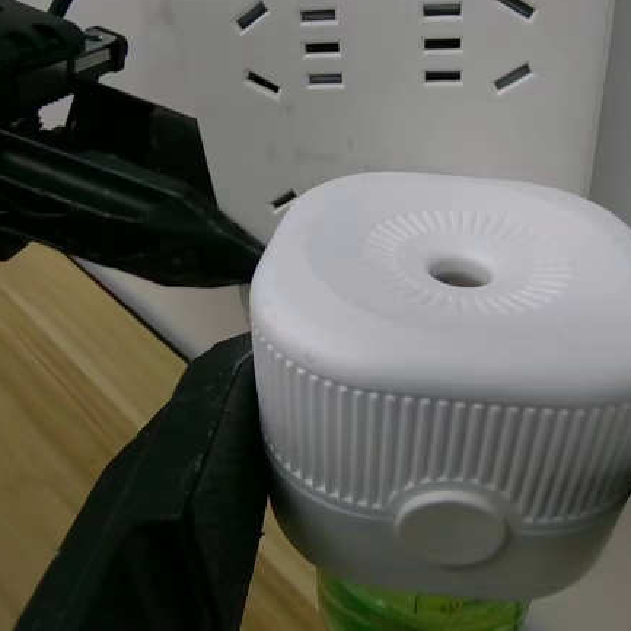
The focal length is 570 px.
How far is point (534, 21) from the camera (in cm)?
9.4
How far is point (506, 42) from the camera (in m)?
0.097
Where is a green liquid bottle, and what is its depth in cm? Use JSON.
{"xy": [353, 608], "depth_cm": 9.1}
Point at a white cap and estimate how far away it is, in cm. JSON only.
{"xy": [469, 340], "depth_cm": 6.4}
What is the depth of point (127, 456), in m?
0.064
